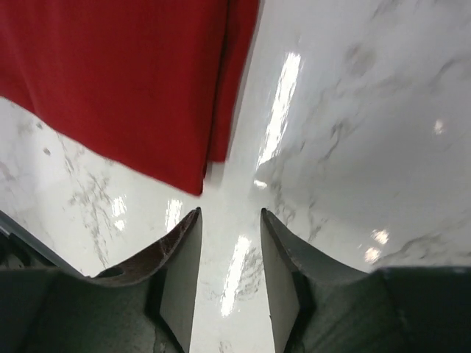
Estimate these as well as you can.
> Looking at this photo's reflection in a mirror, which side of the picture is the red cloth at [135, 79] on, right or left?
right
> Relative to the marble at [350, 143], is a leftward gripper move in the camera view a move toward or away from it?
away from
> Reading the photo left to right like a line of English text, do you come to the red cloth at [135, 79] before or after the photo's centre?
before
